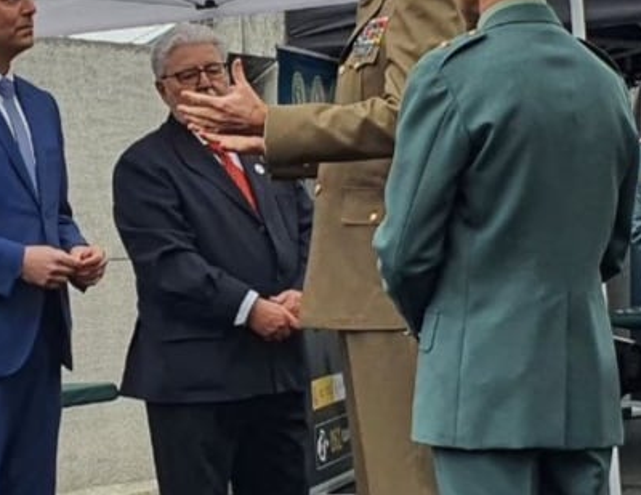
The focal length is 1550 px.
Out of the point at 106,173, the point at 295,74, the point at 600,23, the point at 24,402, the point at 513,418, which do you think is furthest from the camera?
the point at 600,23

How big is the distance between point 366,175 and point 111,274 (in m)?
4.31

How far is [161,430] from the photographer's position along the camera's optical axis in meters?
4.52

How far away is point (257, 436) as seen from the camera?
4.68m

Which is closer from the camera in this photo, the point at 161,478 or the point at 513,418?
the point at 513,418

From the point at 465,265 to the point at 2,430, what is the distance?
1638mm

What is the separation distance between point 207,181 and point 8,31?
794 mm

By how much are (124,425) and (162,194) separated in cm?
333

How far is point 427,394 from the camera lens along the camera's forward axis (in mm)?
2911

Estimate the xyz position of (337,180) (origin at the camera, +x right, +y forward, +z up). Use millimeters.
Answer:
(39, 3573, 156)

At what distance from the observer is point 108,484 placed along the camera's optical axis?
7.61 meters

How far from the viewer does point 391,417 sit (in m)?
3.44

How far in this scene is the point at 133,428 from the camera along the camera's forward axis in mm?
7734

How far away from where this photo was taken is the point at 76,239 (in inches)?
169

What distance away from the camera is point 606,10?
8.98 metres

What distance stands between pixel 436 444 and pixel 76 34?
4255 millimetres

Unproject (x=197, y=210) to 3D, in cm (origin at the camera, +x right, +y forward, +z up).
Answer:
(-36, 459, 11)

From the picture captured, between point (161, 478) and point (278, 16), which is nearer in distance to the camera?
point (161, 478)

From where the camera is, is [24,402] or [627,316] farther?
[627,316]

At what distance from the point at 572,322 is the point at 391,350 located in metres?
0.67

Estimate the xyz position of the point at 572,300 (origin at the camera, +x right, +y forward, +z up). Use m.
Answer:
(0.47, 2.88, -0.10)

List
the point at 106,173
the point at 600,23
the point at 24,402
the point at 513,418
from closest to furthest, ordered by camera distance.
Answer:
the point at 513,418, the point at 24,402, the point at 106,173, the point at 600,23

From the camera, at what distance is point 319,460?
561cm
